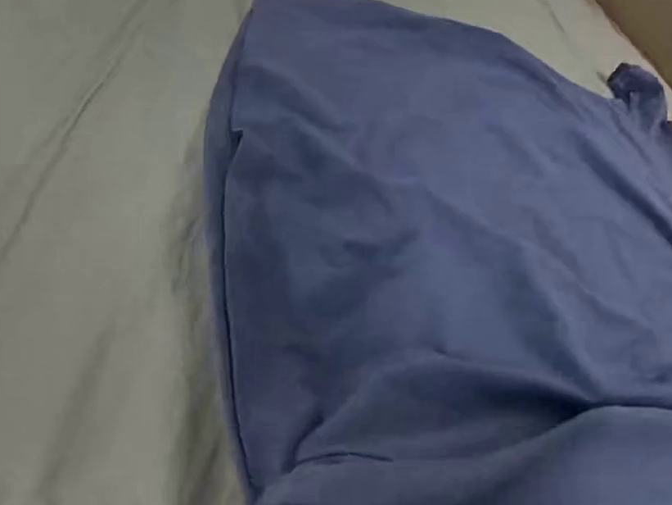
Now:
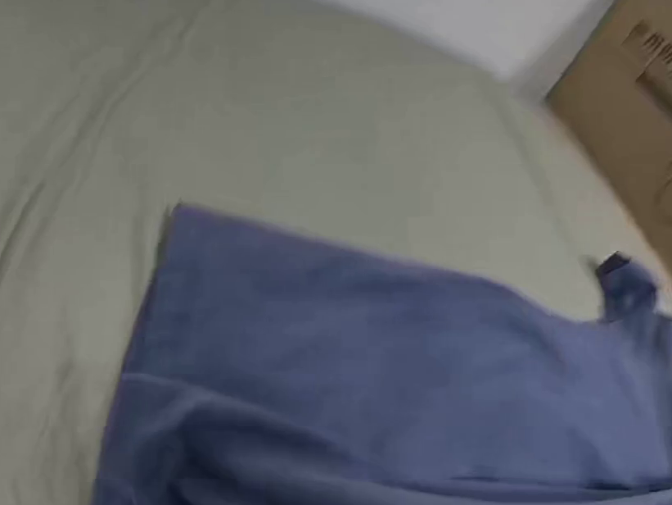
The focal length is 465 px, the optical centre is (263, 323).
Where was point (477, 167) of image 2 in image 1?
[497, 1]
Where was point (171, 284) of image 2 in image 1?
[266, 12]
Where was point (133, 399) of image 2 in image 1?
[246, 49]
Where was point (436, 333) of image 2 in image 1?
[452, 59]
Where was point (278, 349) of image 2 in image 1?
[337, 43]
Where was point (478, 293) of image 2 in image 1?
[485, 46]
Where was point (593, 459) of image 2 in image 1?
[598, 165]
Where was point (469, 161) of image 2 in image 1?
out of view
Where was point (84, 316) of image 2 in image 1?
[212, 21]
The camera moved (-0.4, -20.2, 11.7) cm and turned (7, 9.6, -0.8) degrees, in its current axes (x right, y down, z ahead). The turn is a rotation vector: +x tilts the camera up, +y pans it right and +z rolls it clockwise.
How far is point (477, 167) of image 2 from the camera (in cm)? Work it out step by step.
Match in image 1: (497, 1)
Lens distortion: too large to triangulate
Depth ≈ 48.0 cm
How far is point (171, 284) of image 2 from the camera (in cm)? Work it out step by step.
Match in image 1: (266, 12)
Lens distortion: too large to triangulate
Depth ≈ 25.0 cm
